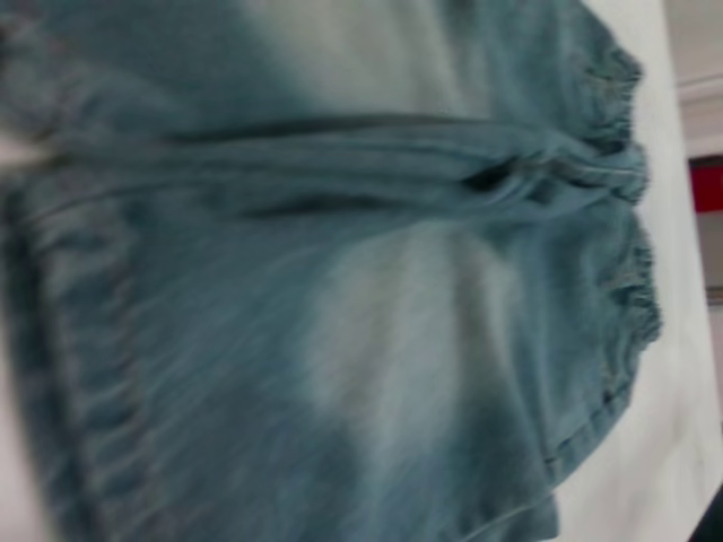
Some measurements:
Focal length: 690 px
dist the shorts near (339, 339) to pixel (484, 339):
10.4 centimetres.
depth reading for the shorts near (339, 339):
25.6 centimetres.
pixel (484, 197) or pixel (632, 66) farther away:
Pixel (632, 66).
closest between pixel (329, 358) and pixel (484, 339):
Pixel (329, 358).
